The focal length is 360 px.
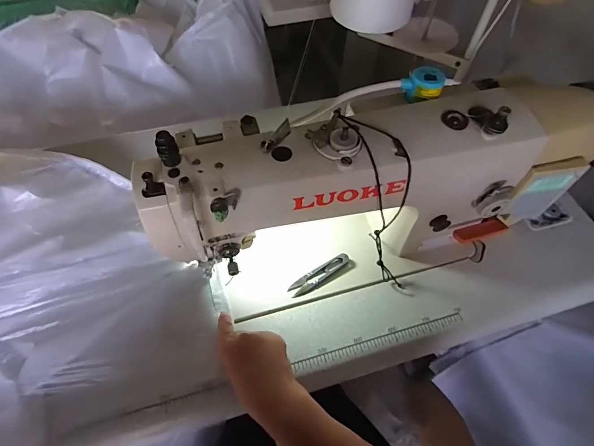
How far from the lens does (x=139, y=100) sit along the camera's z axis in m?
0.878

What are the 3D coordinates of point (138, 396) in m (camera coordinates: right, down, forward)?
(-0.194, 0.213, 0.439)

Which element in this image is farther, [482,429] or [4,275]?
[482,429]

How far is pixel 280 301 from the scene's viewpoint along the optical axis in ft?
1.683

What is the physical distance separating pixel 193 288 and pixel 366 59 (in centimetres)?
107.8

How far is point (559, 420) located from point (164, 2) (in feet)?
6.096

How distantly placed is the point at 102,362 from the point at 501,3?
0.828m

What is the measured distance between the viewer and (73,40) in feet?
3.140

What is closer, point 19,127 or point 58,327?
point 58,327

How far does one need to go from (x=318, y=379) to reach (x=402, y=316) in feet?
0.487

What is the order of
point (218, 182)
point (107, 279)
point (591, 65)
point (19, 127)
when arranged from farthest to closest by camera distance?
point (19, 127) → point (591, 65) → point (107, 279) → point (218, 182)

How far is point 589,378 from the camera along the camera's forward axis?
2.116ft

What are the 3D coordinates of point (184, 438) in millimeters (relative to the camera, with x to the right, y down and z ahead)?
(-134, 257, 428)

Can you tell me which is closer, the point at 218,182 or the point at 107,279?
the point at 218,182

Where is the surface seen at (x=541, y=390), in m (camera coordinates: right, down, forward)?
(0.467, 0.320, 0.688)

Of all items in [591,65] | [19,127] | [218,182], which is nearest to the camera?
[218,182]

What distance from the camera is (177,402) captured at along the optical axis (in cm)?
44.1

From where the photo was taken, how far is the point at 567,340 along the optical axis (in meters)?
0.672

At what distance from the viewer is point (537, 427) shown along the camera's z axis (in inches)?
26.95

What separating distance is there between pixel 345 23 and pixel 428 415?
3.585 ft

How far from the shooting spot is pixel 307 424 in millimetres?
369

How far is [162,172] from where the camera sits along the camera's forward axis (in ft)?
1.140

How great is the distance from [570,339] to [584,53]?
0.618 meters
